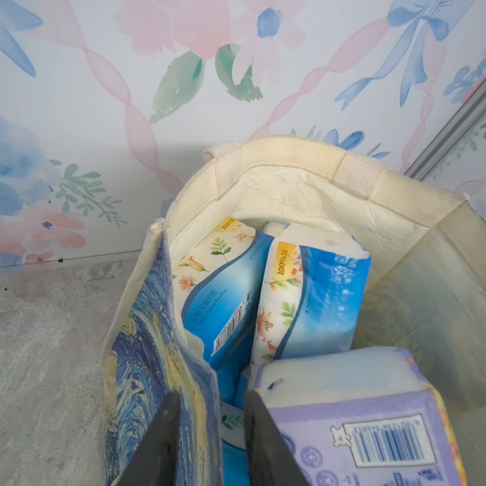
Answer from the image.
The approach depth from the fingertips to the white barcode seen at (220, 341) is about 8 cm.
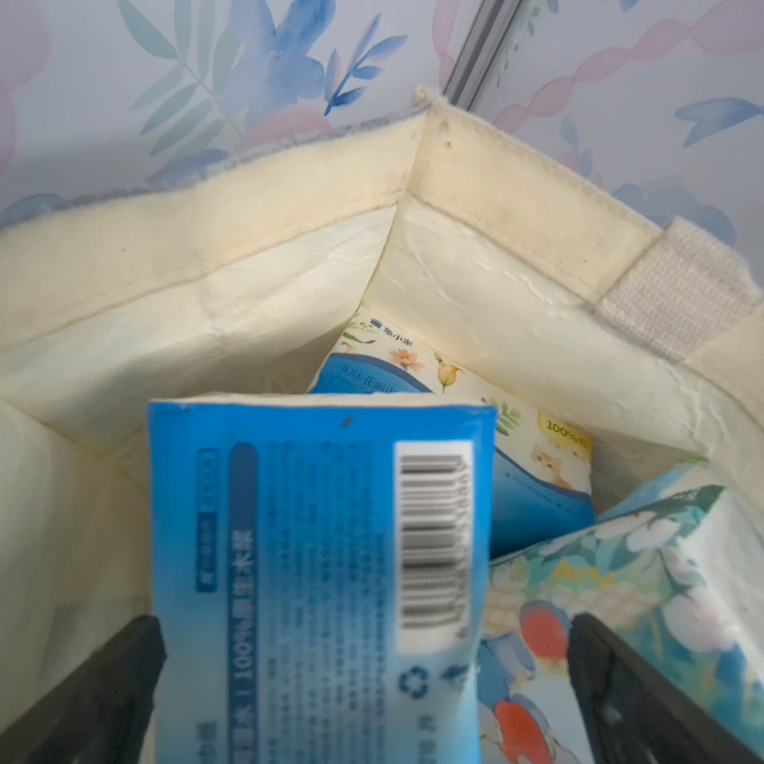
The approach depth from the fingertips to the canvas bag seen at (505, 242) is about 9 cm.
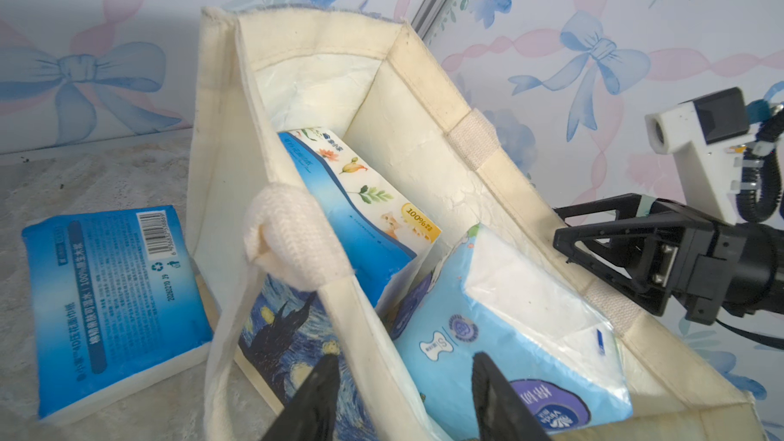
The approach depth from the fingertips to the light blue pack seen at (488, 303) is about 4 cm.
